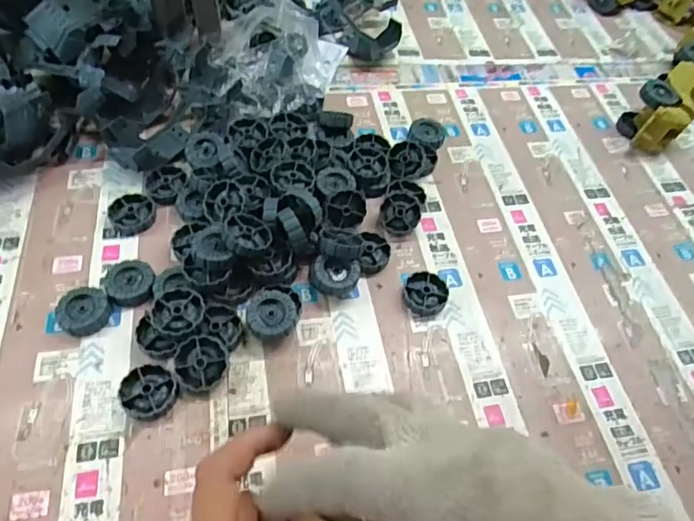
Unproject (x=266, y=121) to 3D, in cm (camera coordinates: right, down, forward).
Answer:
(-8.0, -13.9, 54.5)

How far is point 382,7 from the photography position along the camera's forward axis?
0.691 m

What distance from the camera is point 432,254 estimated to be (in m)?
0.502

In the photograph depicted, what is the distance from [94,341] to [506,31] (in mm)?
630

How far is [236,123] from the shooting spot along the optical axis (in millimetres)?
539

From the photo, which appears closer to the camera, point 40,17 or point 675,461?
point 675,461

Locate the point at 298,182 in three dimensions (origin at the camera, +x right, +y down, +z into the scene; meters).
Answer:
(-0.043, -0.069, 0.488)

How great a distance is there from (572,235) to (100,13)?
0.499 meters

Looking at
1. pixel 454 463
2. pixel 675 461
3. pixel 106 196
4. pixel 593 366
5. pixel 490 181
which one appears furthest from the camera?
pixel 490 181

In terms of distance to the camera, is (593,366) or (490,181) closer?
(593,366)

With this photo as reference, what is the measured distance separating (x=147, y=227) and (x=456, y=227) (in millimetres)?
284

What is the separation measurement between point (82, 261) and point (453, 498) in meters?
0.373

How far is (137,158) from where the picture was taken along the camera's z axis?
49.2 cm

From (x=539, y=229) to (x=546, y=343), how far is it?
0.125m

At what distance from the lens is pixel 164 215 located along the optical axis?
49.6 cm

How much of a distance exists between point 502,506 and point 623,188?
17.91 inches

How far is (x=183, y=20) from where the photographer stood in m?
0.547

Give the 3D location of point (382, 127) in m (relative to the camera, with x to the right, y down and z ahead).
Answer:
(0.039, -0.145, 0.592)

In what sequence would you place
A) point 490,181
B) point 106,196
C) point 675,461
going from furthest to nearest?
point 490,181, point 106,196, point 675,461

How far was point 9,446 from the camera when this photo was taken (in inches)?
14.83

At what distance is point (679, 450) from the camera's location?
1.334ft

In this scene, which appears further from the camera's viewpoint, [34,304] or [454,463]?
[34,304]

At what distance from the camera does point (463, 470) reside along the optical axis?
0.232 m
